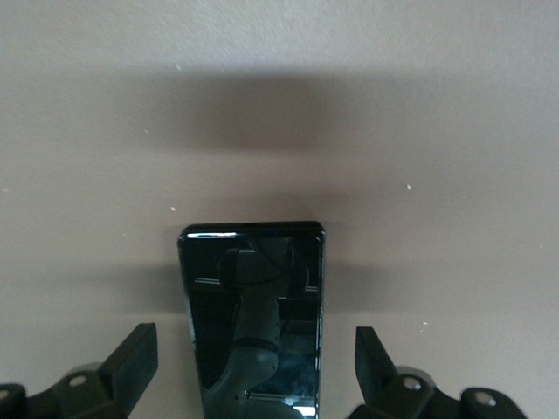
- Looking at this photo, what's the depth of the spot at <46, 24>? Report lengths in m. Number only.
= 0.134
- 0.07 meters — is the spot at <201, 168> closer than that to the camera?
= No.
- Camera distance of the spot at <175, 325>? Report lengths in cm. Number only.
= 19.4
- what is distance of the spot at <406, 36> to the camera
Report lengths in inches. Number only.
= 5.4
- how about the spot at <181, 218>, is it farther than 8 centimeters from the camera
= Yes.
